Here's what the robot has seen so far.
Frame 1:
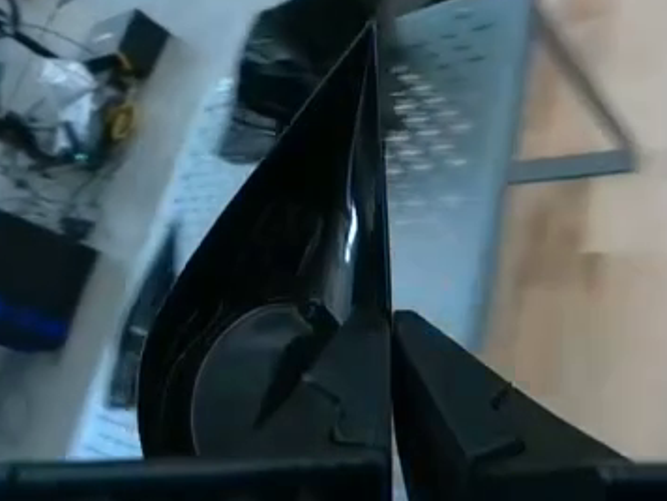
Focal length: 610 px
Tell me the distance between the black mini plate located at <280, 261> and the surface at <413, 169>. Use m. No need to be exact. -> 0.15 m
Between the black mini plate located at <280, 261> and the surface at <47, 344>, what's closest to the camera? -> The black mini plate located at <280, 261>
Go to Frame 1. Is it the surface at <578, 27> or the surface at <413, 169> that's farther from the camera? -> The surface at <578, 27>
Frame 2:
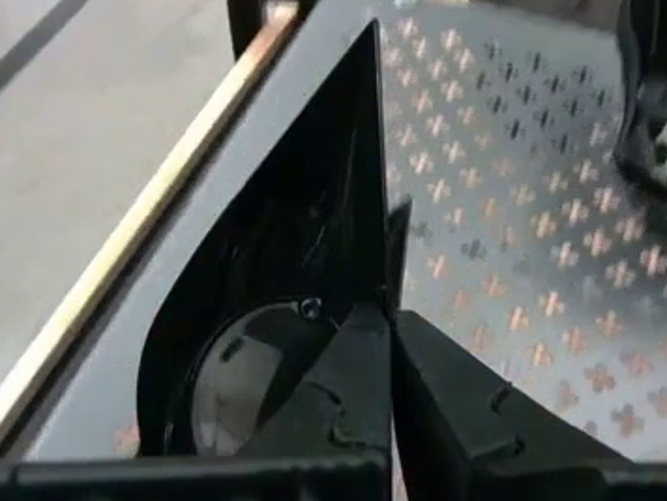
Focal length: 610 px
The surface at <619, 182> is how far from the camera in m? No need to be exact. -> 0.19 m
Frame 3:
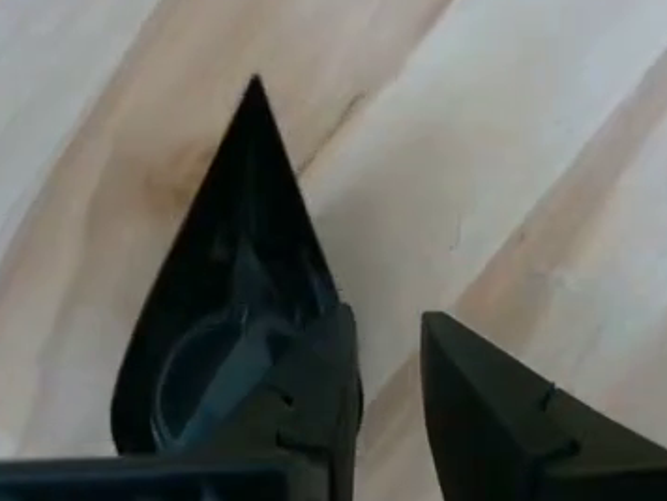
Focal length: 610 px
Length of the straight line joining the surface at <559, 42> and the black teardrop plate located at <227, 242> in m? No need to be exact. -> 0.09 m
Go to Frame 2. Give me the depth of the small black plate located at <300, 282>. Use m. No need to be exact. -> 0.13 m
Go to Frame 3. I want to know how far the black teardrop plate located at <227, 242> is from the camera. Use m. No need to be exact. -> 0.13 m
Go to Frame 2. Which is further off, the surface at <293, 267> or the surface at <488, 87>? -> The surface at <488, 87>
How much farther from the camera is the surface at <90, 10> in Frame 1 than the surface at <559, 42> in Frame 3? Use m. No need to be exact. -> 3.64 m
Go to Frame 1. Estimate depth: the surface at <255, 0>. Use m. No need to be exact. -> 2.53 m
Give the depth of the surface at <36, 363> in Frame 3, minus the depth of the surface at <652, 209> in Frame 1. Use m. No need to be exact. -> -0.20 m
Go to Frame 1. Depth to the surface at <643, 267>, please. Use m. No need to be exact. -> 0.34 m
